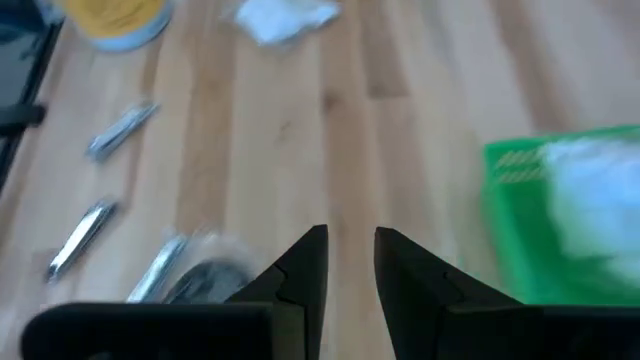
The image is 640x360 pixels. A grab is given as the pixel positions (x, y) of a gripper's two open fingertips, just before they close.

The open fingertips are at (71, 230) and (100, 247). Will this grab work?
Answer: Yes

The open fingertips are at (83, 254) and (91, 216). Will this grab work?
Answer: No

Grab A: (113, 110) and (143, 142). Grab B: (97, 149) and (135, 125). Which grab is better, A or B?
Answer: A

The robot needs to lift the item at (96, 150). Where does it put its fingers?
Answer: [[109, 125], [130, 142]]

